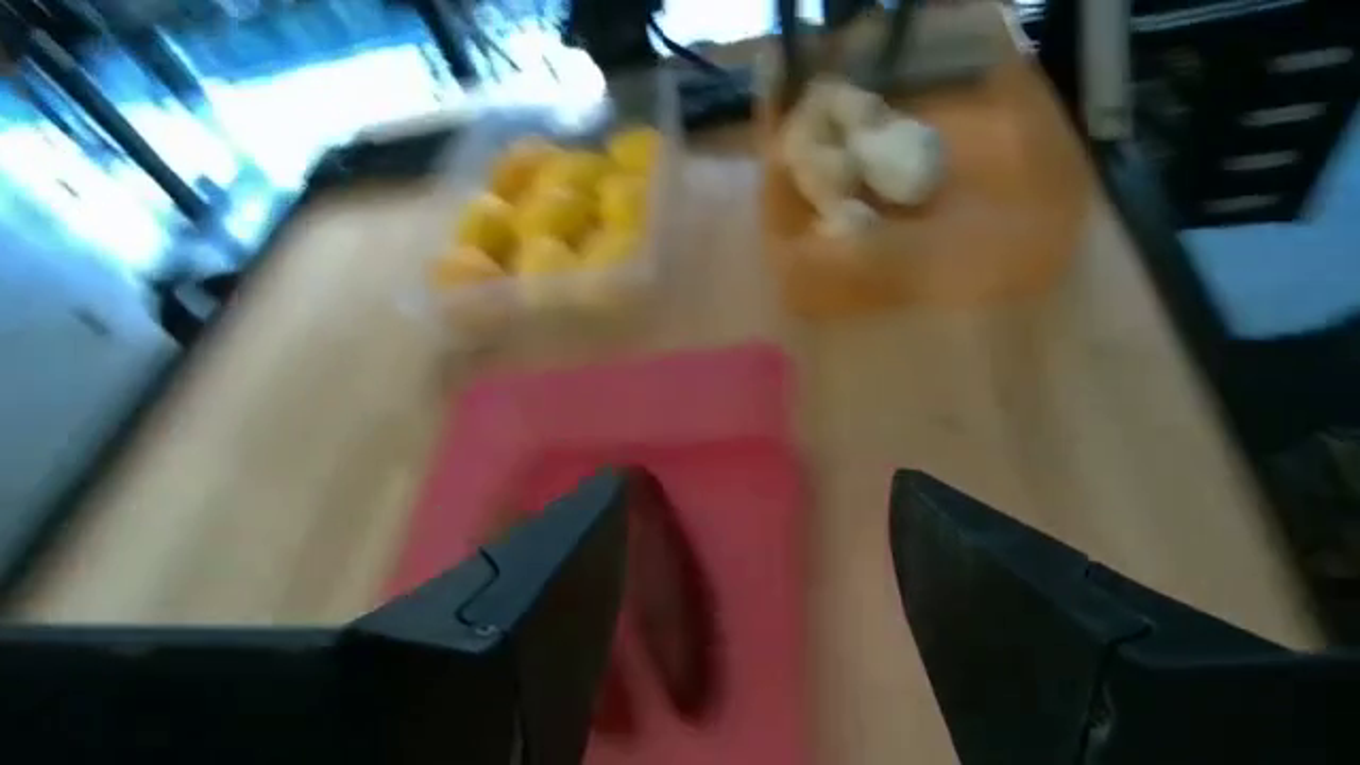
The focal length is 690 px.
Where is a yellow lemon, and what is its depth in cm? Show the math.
Pixel: (489, 213)
Edge pixels: (463, 212), (513, 235)
Apparent size = sqrt((513 - 463)^2 + (235 - 212)^2) = 55 px
True size ≈ 4.3 cm
Depth = focal length * true size / apparent size = 690 * 4.3 / 55 = 53.9 cm
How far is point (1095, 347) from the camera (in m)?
0.380
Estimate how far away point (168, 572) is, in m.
0.439
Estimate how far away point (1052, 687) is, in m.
0.062
